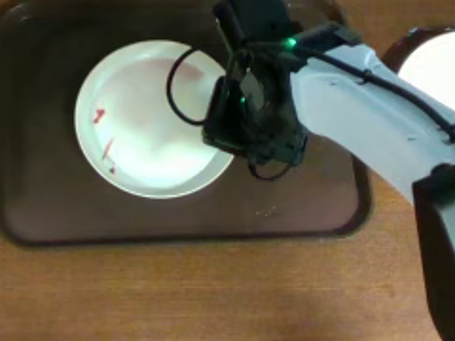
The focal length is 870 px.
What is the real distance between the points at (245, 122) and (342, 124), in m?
0.199
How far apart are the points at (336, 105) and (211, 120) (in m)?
0.237
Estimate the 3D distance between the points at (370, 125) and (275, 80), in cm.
11.8
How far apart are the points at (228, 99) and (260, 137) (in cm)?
5.9
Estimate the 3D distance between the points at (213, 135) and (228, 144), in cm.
1.9
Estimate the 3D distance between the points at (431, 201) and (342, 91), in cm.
14.6
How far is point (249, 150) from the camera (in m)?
0.841
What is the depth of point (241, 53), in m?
0.768
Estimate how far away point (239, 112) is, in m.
0.820
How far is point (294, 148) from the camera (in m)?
0.843
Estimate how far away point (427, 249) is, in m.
0.503
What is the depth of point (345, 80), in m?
0.616
